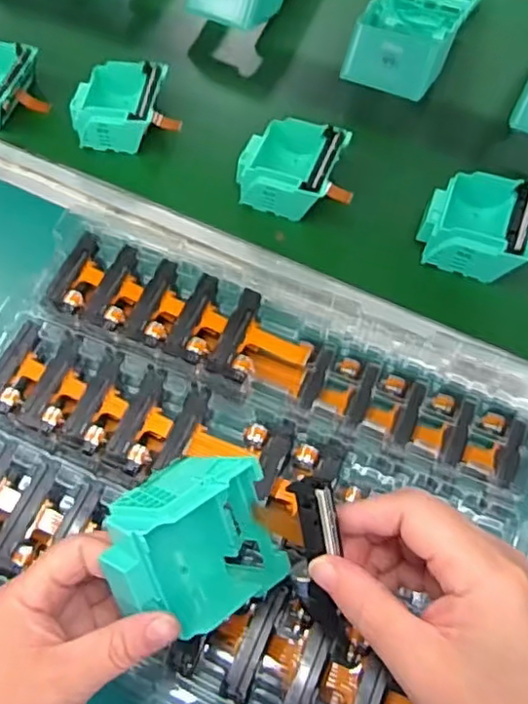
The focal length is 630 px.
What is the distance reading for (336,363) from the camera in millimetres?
447

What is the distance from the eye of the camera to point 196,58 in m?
0.643

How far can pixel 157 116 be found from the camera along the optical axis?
57.1 cm

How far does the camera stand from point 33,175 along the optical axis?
1.831 ft

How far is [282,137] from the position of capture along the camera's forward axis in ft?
1.780

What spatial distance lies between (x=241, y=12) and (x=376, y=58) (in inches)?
5.90

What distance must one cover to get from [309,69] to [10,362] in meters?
0.417

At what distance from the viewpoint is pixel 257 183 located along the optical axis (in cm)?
51.4

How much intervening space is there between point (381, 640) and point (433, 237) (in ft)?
1.075

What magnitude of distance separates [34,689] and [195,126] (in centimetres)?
48.7

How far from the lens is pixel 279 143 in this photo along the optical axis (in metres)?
0.542

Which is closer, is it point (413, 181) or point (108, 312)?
point (108, 312)

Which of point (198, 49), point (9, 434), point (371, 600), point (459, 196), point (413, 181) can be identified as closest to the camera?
point (371, 600)

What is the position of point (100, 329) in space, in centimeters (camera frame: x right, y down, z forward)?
(-11.4, -1.6, 43.6)

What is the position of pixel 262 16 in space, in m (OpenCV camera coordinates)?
(-0.002, -0.329, 0.625)

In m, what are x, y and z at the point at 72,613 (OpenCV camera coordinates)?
(-0.097, 0.133, 0.313)

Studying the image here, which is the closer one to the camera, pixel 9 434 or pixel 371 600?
pixel 371 600

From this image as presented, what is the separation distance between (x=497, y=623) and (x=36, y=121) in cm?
58.2

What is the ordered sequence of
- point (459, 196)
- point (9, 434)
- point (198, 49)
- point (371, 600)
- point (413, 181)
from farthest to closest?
1. point (198, 49)
2. point (413, 181)
3. point (459, 196)
4. point (9, 434)
5. point (371, 600)

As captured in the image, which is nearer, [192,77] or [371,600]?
[371,600]

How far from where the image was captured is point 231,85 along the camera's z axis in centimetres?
62.8

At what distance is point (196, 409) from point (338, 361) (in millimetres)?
108

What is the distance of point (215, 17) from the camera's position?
0.622 metres
